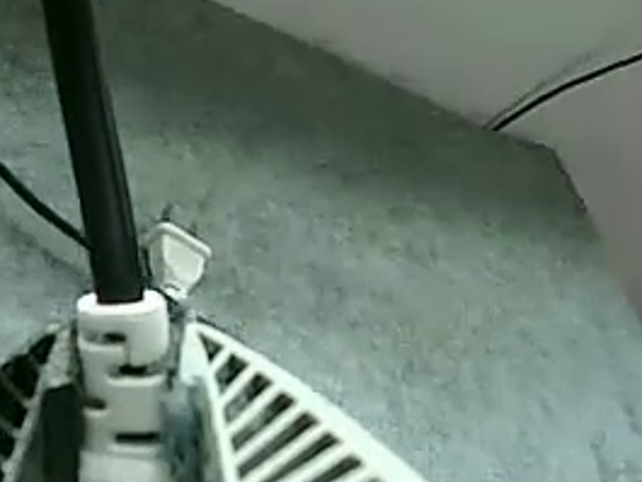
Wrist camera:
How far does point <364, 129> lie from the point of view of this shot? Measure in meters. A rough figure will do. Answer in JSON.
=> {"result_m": 0.58}
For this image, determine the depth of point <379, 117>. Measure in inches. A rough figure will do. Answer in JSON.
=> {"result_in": 24}
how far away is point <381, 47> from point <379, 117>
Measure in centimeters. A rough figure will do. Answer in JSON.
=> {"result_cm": 4}
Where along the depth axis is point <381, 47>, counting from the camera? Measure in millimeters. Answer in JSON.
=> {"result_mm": 612}
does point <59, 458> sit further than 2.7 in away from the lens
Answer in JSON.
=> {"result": true}
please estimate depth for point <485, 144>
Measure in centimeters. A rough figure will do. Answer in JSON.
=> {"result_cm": 69}
